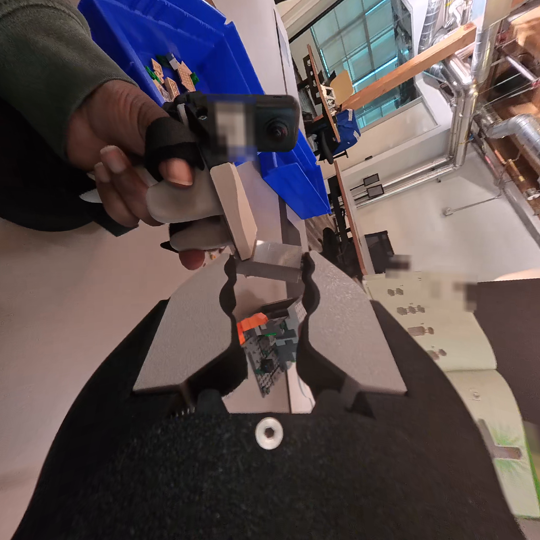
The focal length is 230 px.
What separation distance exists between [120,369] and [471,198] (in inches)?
226.07

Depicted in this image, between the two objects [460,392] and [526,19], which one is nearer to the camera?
[460,392]

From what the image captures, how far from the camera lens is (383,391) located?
0.201ft

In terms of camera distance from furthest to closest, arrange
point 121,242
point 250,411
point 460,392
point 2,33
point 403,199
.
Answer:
point 403,199 → point 460,392 → point 250,411 → point 121,242 → point 2,33

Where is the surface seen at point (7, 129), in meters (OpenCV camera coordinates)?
(-0.192, -0.103, 0.169)

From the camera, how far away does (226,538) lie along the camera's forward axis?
0.121 feet

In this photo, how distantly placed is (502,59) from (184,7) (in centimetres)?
483.2

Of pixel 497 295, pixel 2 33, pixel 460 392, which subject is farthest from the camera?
pixel 497 295

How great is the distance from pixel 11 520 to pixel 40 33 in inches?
11.47

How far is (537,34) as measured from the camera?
2.774m

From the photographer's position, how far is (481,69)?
3224 millimetres

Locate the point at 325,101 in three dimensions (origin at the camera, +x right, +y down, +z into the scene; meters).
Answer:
(0.662, -2.036, 2.807)

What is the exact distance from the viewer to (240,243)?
128 mm

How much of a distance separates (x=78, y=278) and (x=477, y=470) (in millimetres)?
261

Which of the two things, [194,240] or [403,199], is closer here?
[194,240]

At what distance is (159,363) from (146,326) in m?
0.018

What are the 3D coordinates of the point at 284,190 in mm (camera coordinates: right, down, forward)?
(41, -227, 668)

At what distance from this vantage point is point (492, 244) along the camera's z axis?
3832 millimetres

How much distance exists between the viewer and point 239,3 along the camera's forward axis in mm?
675

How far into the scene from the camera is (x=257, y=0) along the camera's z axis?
898mm

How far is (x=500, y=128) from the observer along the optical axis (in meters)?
3.195

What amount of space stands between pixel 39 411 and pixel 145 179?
17.6 centimetres

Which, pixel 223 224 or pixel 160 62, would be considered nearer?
pixel 223 224
